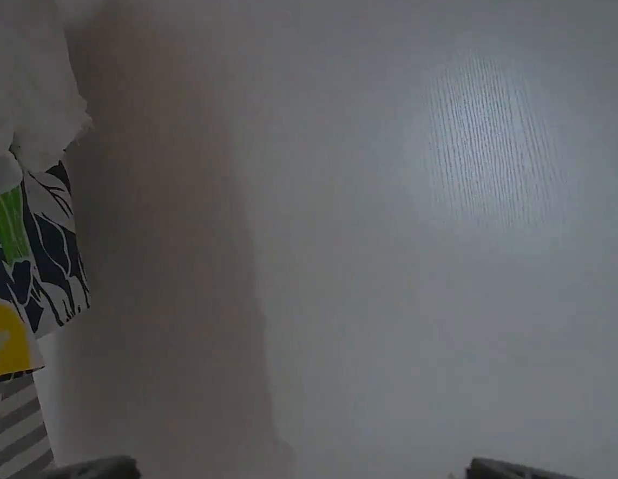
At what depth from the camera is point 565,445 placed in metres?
0.418

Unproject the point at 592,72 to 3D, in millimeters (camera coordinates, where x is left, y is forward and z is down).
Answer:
(-250, 460, -151)

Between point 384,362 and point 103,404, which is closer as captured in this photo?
point 384,362

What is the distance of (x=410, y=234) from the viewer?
1.632ft

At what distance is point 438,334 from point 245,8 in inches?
16.18

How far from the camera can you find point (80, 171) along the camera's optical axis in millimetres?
655

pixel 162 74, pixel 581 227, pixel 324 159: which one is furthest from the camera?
pixel 162 74

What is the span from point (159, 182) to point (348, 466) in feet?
1.235

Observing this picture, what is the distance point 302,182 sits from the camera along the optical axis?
21.46 inches

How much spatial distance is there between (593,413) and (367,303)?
0.728ft

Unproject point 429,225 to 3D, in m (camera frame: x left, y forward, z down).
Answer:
(-0.112, 0.492, -0.015)

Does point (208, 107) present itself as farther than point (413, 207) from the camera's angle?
Yes

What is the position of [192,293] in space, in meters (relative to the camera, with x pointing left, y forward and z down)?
(0.128, 0.573, 0.056)

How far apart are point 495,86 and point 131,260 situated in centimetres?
42.8

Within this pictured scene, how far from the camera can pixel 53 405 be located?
0.626m

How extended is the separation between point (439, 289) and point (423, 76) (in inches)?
8.03

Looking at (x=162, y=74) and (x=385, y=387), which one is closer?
(x=385, y=387)

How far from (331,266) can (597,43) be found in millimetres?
316

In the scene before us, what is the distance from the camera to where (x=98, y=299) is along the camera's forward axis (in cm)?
61.9

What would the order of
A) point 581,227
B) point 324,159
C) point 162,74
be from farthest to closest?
point 162,74 > point 324,159 > point 581,227

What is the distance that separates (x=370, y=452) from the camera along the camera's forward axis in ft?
1.568

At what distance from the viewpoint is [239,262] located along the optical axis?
55.8cm

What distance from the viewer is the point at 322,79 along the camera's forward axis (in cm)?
55.4
